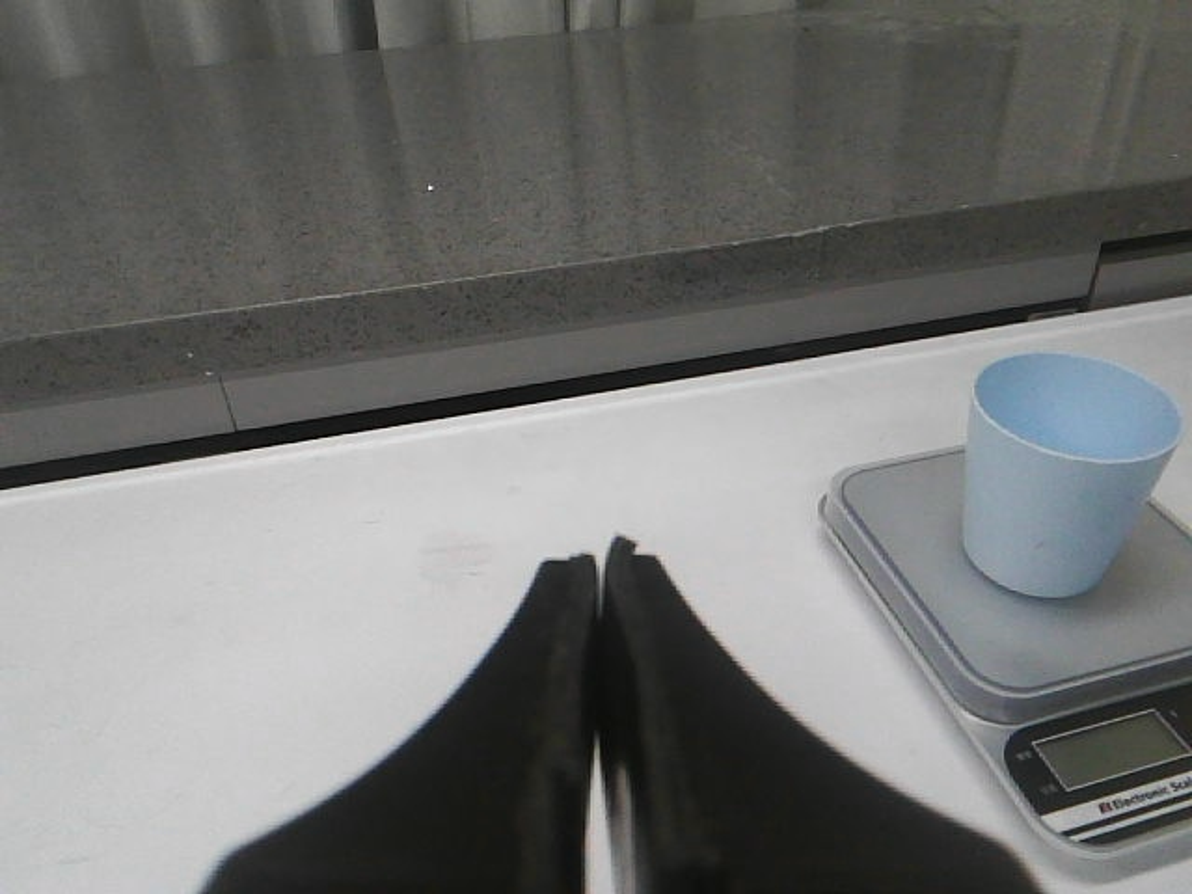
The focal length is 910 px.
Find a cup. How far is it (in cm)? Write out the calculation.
Position in the image: (1073, 436)
Edge pixels: (1050, 596), (1085, 356)
Span in pixels = sqrt((1085 - 1050)^2 + (596 - 356)^2) = 243 px
True span: about 10.0 cm
Depth = focal length * true span / span in pixels = 910 * 10.0 / 243 = 37.4 cm
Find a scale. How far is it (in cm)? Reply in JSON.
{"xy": [1070, 690], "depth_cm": 34.8}
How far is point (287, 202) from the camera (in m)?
0.641
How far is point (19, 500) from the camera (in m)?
0.530
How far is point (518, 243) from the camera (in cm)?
56.7
